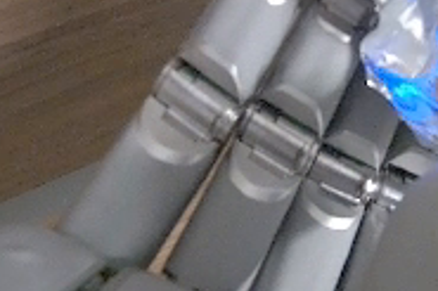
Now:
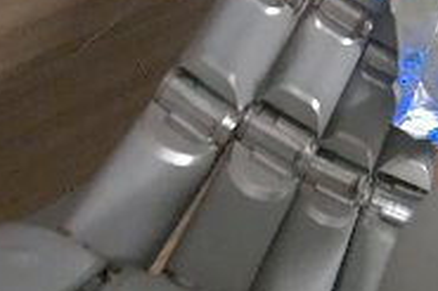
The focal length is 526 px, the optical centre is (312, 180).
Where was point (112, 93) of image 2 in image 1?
hidden
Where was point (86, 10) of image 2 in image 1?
out of view
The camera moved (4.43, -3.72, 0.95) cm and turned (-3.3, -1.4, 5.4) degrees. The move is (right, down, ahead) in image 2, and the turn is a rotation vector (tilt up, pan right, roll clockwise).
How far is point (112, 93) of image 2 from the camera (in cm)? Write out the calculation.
Match in image 1: hidden, so can't triangulate
Depth ~ 23.7 cm
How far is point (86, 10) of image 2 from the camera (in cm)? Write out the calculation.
Match in image 1: out of view, so can't triangulate
Depth ~ 21.2 cm
